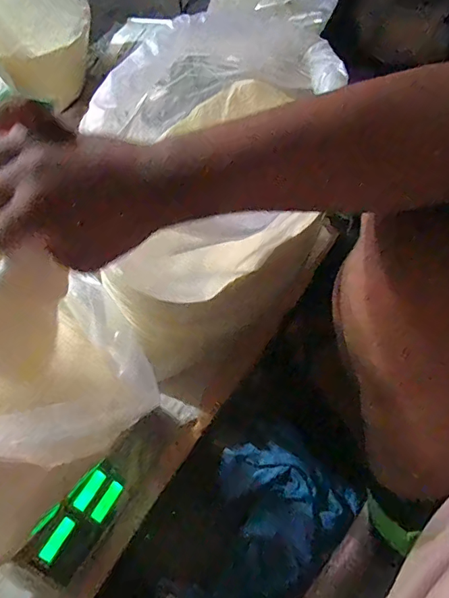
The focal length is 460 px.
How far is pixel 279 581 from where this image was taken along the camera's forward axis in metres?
0.621

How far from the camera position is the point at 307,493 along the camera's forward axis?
0.687 m

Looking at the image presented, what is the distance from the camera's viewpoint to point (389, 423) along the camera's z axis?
0.420m

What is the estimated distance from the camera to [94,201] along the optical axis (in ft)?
1.035

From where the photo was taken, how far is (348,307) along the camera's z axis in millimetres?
420

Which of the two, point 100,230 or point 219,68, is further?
point 219,68

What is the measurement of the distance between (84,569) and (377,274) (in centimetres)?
57.0

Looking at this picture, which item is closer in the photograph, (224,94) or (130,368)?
(130,368)

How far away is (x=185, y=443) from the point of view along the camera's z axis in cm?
73.2

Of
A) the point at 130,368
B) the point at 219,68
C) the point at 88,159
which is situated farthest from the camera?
the point at 219,68

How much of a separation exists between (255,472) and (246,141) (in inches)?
21.18

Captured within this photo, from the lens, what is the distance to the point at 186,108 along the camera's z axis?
73.5 cm

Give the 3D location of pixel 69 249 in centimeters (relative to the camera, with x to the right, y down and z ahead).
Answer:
(-11.2, -3.6, 32.0)

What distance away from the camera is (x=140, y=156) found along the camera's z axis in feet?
1.063

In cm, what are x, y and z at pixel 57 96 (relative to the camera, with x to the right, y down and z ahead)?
(-40.0, -48.3, 104.1)

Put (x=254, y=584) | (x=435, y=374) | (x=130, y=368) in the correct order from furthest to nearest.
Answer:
1. (x=254, y=584)
2. (x=130, y=368)
3. (x=435, y=374)

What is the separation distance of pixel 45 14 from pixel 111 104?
63.3 cm

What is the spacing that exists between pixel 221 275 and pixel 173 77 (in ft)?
1.183

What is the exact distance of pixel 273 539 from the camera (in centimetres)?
65.5

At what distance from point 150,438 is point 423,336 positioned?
1.529 ft

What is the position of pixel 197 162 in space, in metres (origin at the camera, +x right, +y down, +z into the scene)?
(-0.021, -0.103, 0.338)

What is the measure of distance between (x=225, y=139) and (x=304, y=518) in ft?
1.819

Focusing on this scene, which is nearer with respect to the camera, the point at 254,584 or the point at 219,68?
the point at 254,584
